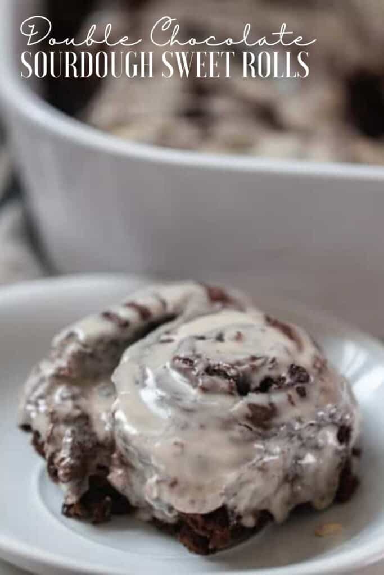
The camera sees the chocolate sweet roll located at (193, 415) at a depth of 46cm.
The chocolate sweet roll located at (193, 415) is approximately 10cm in width.
